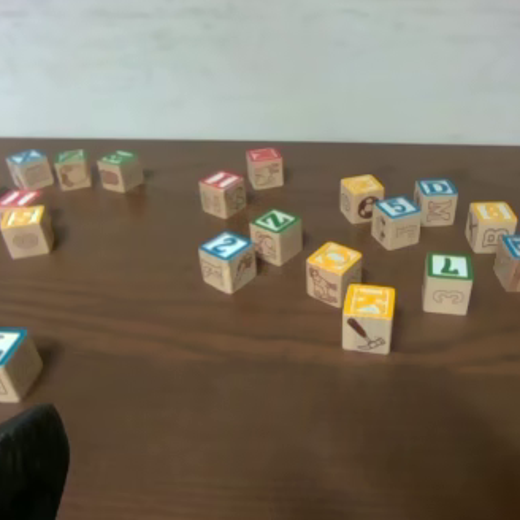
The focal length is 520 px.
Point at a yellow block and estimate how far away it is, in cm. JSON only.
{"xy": [370, 302], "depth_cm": 31.7}
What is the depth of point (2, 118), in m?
0.625
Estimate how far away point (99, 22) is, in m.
0.553
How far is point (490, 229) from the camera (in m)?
0.400
